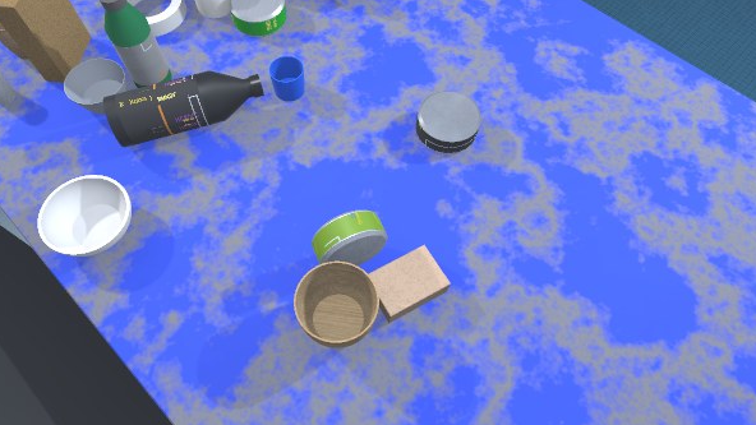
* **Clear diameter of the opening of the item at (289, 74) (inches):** 2 inches
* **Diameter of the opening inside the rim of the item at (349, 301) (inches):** 3 inches
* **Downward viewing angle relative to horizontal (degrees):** 61°
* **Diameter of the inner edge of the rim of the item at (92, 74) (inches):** 3 inches
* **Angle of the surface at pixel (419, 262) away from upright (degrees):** 90°
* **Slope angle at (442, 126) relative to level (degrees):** 0°
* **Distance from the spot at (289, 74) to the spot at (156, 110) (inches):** 8 inches
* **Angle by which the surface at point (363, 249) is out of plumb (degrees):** 0°
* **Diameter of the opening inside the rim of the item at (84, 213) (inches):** 4 inches
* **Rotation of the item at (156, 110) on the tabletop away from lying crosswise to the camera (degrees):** 20°
